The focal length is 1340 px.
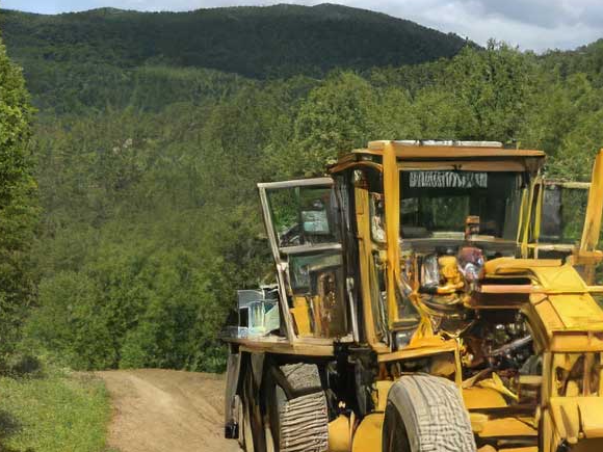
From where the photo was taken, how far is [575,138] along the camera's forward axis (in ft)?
195

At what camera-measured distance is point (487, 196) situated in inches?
457

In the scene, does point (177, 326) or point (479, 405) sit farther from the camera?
point (177, 326)

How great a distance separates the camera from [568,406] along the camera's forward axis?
8.87 metres

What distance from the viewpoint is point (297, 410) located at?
11193 mm

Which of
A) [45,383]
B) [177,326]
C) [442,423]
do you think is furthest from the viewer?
[177,326]

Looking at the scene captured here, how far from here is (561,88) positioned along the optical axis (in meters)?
68.3

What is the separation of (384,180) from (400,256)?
74 cm

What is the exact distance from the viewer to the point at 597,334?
9.04 meters

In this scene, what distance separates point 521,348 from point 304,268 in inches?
126

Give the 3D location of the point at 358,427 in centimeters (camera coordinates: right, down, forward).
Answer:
(46, 161, 1082)

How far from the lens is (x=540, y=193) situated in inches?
458

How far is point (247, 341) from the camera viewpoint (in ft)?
44.0

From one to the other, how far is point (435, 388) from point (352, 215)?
246 cm

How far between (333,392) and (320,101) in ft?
205

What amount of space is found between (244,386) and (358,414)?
3.60m

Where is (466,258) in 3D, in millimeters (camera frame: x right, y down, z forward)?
(1241, 245, 10086)

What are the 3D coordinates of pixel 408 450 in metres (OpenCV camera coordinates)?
(0.77, 1.61, 9.63)

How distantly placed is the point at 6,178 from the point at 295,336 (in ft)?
51.5

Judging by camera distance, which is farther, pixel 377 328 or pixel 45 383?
pixel 45 383

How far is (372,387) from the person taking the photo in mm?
11151

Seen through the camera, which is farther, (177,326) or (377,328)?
(177,326)

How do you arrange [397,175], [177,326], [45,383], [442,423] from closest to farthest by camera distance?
[442,423] < [397,175] < [45,383] < [177,326]
